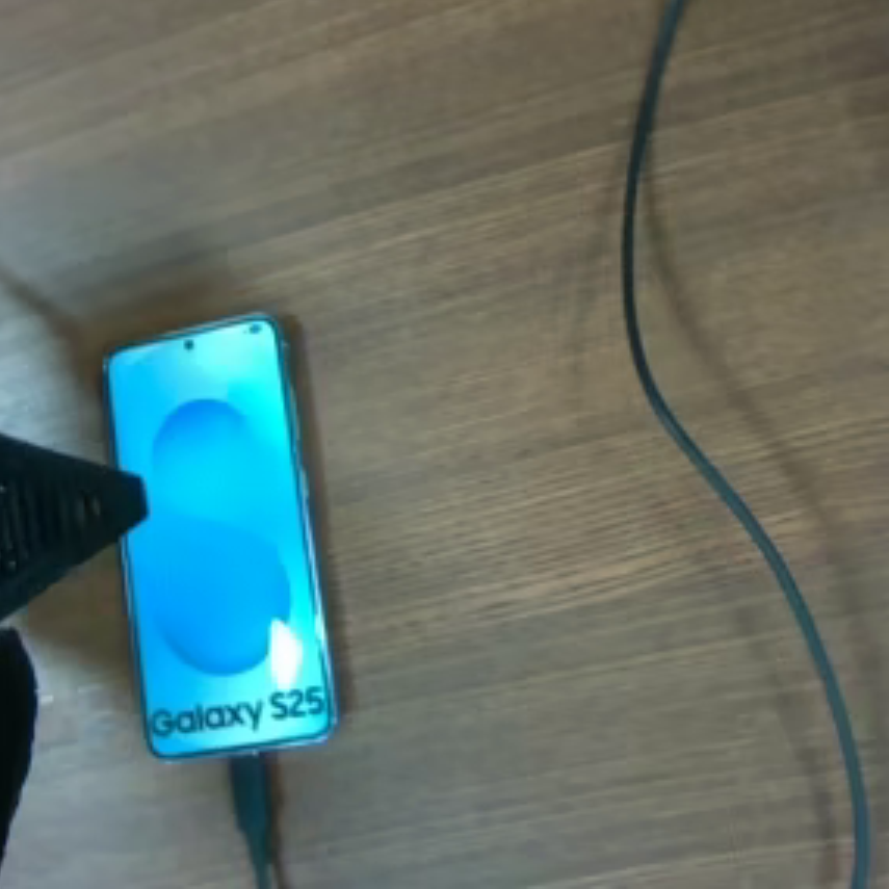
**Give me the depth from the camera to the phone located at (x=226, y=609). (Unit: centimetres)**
34.5 centimetres

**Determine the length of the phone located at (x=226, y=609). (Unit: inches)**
5.7 inches

